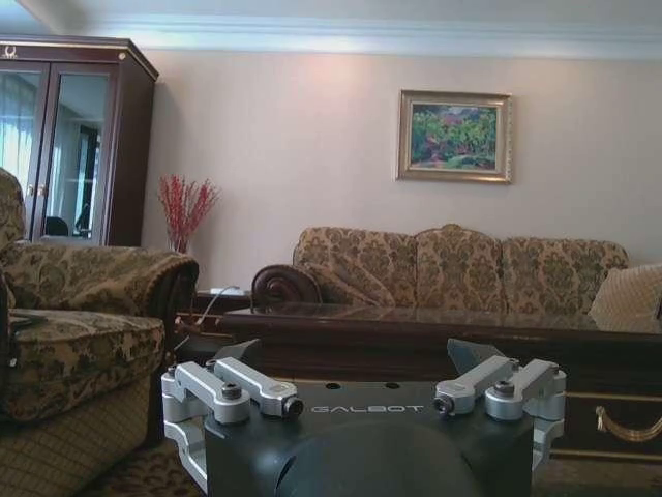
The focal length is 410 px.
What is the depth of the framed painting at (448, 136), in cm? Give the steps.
Physical size ≈ 77.3 cm
Endpoints: (399, 134), (511, 139)
Size in the image = √((511 - 399)² + (139 - 134)²) = 112 px
Distance from the camera = focal length · physical size / size in the image = 410 · 77.3 / 112 = 283.0 cm
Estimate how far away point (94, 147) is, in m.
2.536
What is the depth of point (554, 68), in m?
2.867
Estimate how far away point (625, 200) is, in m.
2.755
